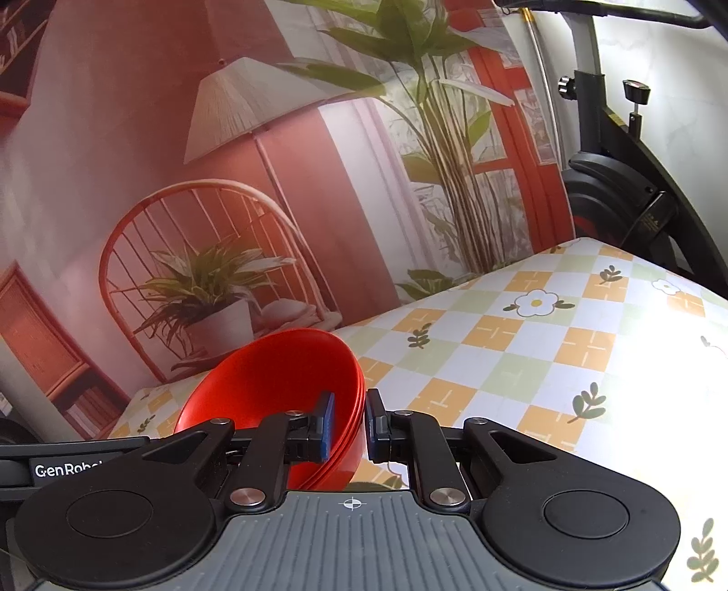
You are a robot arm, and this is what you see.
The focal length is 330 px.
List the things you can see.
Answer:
Red bowl, tablecloth, gripper, plants, chair, lamp, exercise equipment
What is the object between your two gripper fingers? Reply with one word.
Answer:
Bowl
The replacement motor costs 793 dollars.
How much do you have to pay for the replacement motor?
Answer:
The replacement motor costs 793 dollars.
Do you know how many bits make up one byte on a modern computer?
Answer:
Eight bits
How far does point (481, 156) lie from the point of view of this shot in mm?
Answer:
511 millimeters
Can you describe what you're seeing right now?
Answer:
My gripper is at a red bowl over a table with a checkered, flowered cloth, with a backdrop of a chair, lamp and plants behind it and exercise equipment at the right.
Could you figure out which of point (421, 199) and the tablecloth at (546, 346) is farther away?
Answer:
Point (421, 199)
